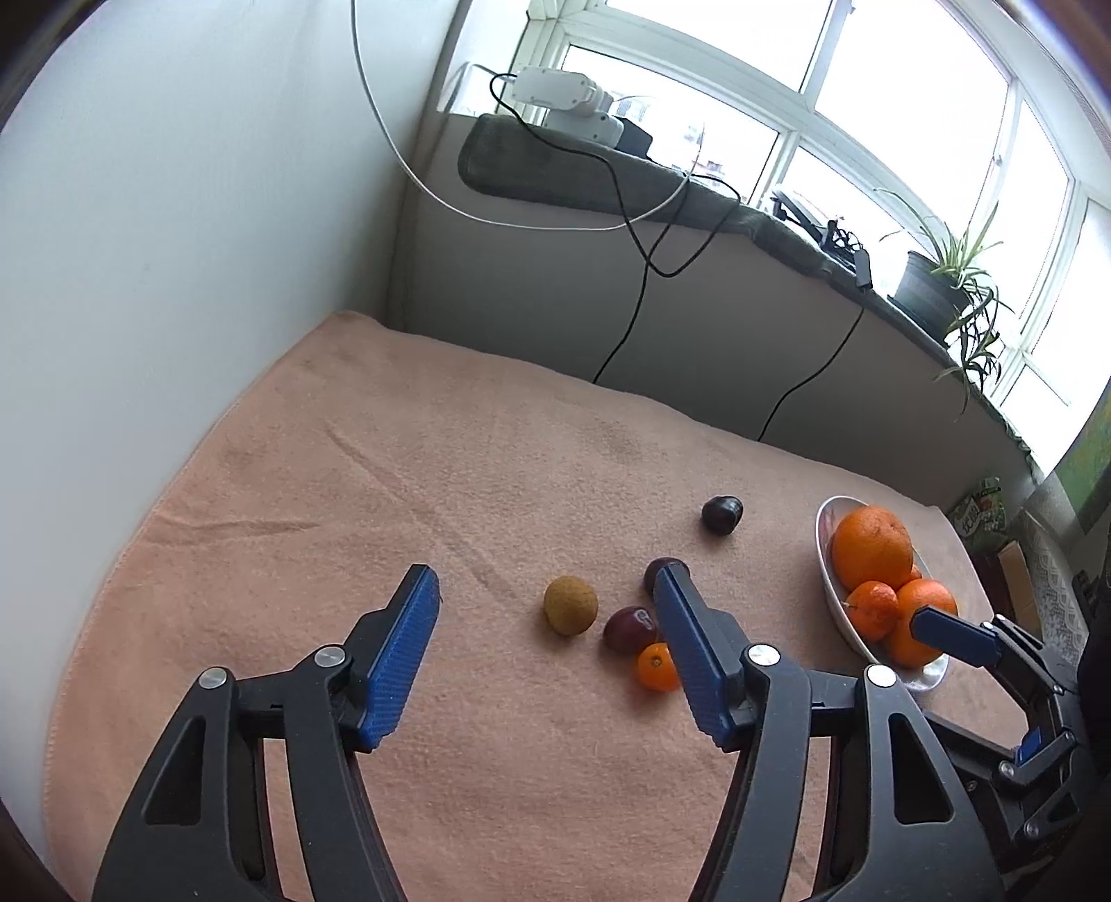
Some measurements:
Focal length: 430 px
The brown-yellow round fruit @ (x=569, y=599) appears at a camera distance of 7.2 in.
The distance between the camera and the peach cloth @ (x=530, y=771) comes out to 5.3 in.
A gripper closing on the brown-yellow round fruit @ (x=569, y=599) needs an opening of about 1.0 in.
